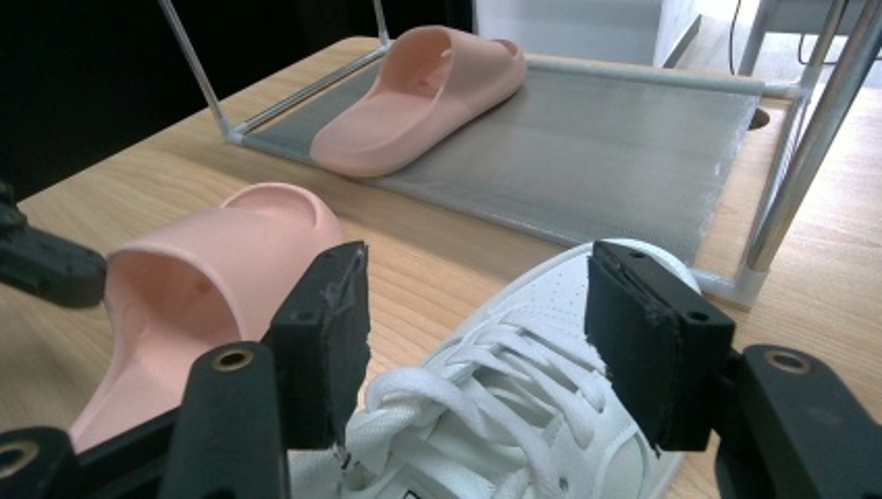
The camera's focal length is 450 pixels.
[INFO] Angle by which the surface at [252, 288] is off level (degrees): 62
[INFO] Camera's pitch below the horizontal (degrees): 43
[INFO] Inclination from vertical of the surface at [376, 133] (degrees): 85
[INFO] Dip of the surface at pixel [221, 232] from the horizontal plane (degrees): 31
